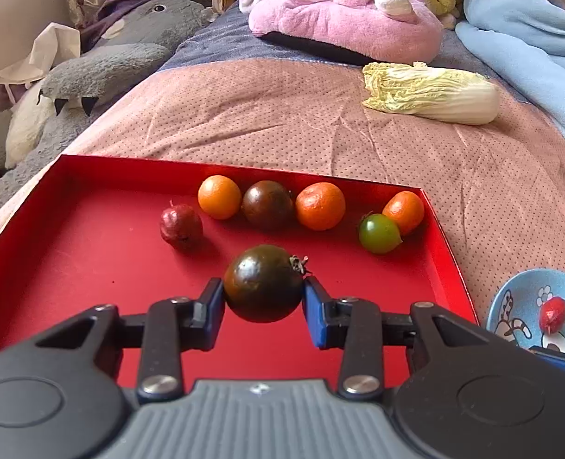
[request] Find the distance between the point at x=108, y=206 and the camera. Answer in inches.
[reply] about 10.5 inches
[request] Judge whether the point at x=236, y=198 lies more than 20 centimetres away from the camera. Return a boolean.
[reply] true
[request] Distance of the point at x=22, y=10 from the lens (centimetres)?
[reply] about 79.4 centimetres
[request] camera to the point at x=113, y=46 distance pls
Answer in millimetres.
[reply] about 885 millimetres
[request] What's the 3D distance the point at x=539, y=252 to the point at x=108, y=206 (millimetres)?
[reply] about 415 millimetres
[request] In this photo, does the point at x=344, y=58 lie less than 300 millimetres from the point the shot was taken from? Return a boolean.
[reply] false
